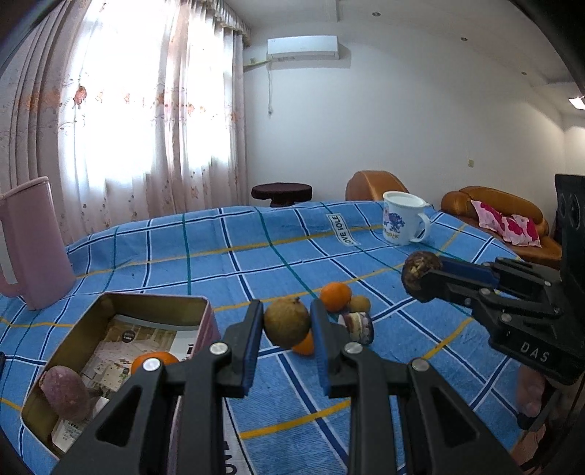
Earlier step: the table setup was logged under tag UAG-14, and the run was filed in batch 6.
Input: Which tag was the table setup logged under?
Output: UAG-14
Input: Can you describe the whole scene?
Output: A table with a blue striped cloth stands in a bright room with pale walls, a curtained window and brown armchairs. On it are an open box with round items inside, a pink pitcher, a white and blue mug and some loose orange fruit. Black gripper fingers are in the foreground, and a hand holds another black device at the right.
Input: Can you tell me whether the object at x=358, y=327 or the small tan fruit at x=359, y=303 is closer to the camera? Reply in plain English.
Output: The object at x=358, y=327 is nearer.
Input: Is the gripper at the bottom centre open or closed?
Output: Closed around a round brown item
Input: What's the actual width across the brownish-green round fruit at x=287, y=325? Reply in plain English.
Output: 25 mm or so.
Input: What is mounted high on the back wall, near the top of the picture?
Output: It is a white air conditioner.
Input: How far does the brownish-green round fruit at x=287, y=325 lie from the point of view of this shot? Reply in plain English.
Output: Estimated at 107 mm.
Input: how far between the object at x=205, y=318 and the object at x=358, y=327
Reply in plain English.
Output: ~138 mm
